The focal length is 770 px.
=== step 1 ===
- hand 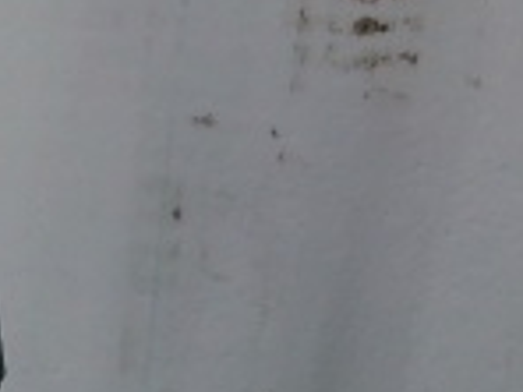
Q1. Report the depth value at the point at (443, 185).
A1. Approximately 9.4 in

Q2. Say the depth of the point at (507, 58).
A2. Approximately 9.2 in

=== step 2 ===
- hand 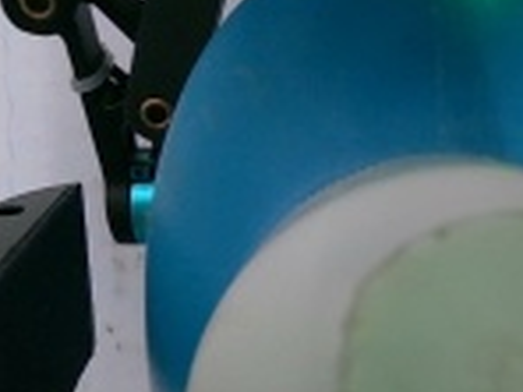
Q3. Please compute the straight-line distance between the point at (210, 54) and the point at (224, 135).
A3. Approximately 0.3 in

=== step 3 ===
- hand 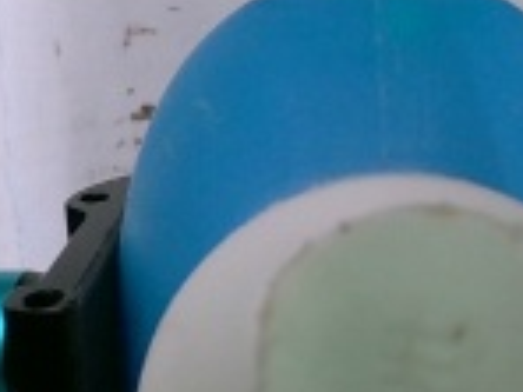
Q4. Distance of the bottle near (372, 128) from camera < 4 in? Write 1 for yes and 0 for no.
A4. 1

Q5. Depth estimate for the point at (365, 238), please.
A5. Approximately 2.5 in

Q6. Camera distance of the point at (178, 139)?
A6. Approximately 3.6 in

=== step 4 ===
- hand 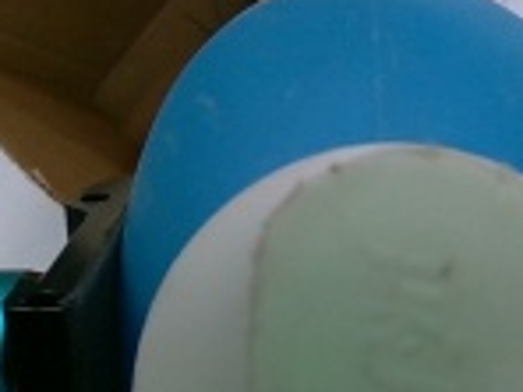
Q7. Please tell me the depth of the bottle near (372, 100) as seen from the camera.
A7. Approximately 3.2 in

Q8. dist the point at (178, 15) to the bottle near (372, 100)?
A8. Approximately 13.5 in

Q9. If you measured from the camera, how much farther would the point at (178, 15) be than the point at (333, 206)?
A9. Approximately 13.6 in

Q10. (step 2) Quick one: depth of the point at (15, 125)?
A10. Approximately 12.2 in

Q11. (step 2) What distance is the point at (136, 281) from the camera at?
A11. Approximately 12.0 in

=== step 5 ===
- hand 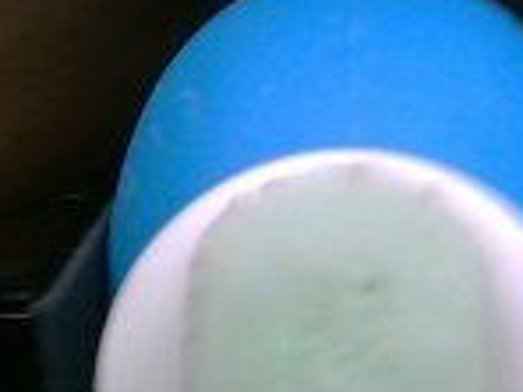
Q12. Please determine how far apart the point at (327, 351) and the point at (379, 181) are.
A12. Approximately 0.6 in

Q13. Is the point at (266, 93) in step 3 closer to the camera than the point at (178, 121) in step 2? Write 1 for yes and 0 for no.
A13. 0

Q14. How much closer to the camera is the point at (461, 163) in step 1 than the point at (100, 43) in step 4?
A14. 5.9 in

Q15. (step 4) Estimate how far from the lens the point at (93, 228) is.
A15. Approximately 4.2 in

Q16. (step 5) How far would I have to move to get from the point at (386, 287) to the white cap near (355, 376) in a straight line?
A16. Approximately 0.3 in

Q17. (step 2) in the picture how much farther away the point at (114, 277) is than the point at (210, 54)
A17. Approximately 9.6 in

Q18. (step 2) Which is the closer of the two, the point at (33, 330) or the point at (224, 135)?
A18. The point at (224, 135)

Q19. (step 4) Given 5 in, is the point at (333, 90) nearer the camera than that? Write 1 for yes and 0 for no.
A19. 1

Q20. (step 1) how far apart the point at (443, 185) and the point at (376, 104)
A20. Approximately 1.3 in

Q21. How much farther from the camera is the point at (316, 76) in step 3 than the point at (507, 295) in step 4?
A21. 0.9 in

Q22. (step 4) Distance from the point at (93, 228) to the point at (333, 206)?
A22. Approximately 2.0 in

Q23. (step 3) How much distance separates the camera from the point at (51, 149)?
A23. Approximately 12.8 in

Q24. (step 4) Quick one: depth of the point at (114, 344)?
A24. Approximately 3.7 in

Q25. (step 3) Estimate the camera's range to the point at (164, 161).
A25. Approximately 3.6 in

